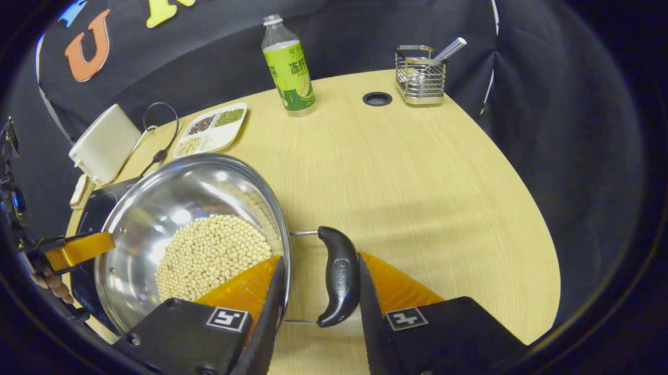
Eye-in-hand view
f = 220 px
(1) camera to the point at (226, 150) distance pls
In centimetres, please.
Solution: Approx. 34.5 cm
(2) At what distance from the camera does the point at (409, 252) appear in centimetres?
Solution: Approx. 18.9 cm
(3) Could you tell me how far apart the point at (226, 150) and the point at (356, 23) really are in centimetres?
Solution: Approx. 51.2 cm
